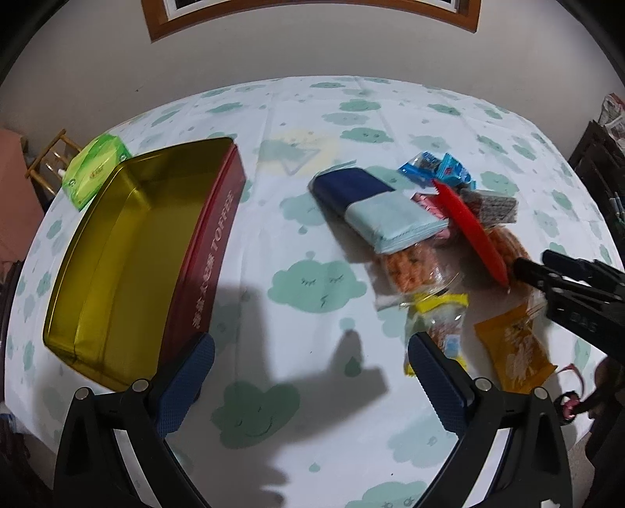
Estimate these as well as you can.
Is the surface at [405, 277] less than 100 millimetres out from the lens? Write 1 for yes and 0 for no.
0
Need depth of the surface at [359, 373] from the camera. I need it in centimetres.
14.8 centimetres
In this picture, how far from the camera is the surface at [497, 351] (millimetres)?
135 millimetres
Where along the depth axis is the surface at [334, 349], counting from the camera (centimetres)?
15.7 centimetres
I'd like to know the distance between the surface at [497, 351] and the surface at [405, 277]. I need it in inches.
3.9 inches
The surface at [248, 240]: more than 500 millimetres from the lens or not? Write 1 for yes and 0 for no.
0
